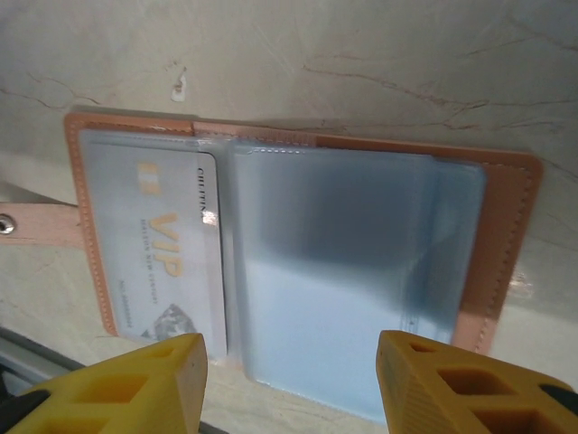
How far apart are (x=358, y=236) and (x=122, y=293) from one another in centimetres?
11.3

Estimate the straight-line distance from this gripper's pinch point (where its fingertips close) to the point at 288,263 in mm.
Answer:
31

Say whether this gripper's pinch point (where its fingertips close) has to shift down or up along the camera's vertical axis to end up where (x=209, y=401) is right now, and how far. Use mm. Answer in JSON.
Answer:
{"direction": "down", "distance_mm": 56}

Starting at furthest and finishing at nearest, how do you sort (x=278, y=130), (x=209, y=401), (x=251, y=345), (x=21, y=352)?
1. (x=21, y=352)
2. (x=209, y=401)
3. (x=251, y=345)
4. (x=278, y=130)

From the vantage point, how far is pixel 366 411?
12.6 cm

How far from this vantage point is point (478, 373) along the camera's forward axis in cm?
7.0

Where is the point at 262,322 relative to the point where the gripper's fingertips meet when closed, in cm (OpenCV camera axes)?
(-1.0, 0.3, 3.6)

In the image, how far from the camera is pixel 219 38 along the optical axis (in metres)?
0.107

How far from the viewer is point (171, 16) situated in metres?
0.110

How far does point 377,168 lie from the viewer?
96mm

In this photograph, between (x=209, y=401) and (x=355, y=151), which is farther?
(x=209, y=401)

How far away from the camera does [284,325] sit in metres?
0.125

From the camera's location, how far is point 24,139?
6.07 inches

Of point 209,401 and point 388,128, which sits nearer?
point 388,128

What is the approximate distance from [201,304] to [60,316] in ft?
0.361

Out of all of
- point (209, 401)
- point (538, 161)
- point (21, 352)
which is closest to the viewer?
point (538, 161)

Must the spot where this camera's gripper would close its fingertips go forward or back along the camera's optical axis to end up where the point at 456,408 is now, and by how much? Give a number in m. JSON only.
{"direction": "back", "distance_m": 0.036}

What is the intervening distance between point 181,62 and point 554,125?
0.350 ft

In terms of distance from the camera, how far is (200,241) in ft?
0.430

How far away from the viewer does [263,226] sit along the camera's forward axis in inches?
4.56

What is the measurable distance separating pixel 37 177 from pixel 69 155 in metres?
0.029

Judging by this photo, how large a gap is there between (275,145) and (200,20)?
0.044 m

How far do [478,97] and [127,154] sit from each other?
0.113m

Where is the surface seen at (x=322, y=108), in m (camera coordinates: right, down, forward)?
(0.011, -0.032, 0.104)

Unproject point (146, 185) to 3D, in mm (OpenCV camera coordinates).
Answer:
(-51, -12, 130)

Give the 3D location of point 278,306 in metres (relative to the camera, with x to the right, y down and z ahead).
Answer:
(-0.002, 0.030, 0.123)

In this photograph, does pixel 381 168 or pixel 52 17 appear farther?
pixel 52 17
